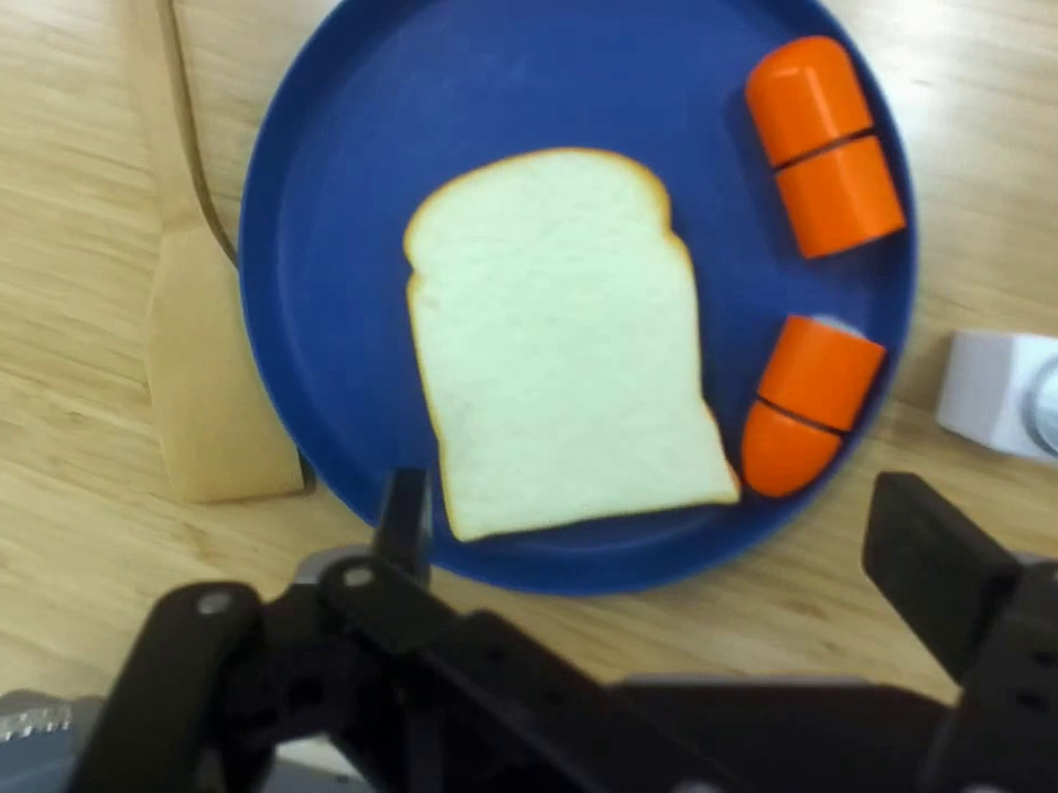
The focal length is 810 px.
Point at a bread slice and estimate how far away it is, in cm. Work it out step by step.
Location: (571, 351)
Edges: (525, 154), (596, 517)
Span in the image = √((596 - 525)² + (517 - 154)²) = 370 px
True span ≈ 13.2 cm
Depth = focal length × true span / span in the image = 810 × 13.2 / 370 = 28.9 cm
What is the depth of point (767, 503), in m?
0.290
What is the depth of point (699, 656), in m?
0.332
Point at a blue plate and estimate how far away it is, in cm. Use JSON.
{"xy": [505, 67], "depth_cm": 29.7}
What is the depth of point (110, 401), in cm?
36.0
